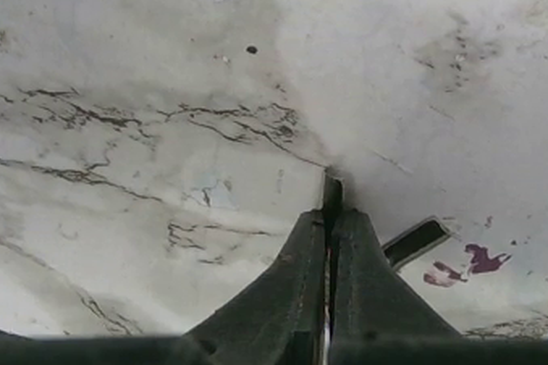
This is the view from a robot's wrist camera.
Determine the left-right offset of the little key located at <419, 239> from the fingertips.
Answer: Right by 1.8 centimetres
